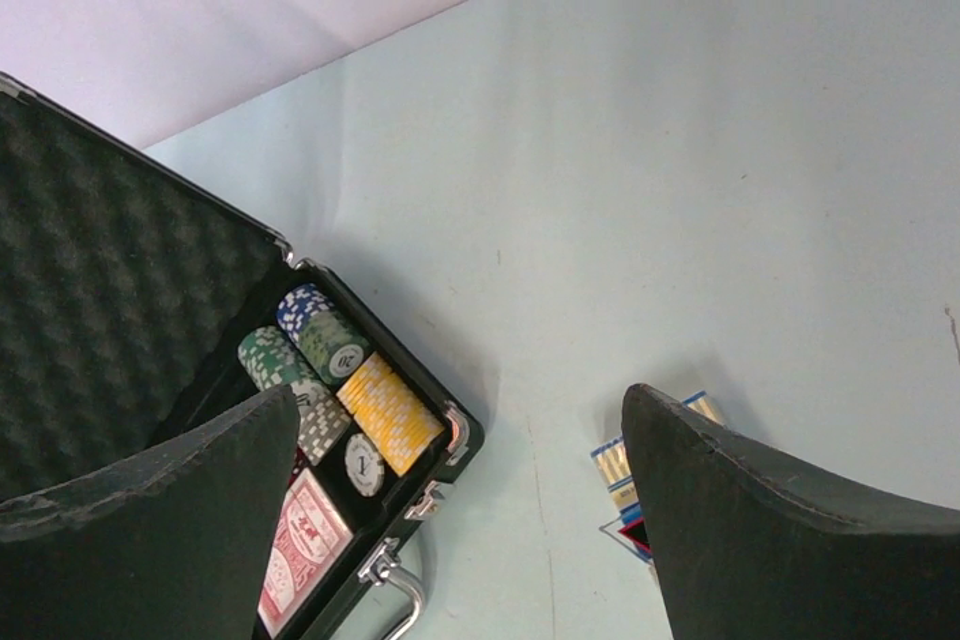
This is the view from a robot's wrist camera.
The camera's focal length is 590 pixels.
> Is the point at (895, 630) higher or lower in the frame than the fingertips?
Lower
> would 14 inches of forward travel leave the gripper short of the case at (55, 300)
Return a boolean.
False
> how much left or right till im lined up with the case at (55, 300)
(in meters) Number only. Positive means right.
-0.269
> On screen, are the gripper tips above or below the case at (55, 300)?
Below
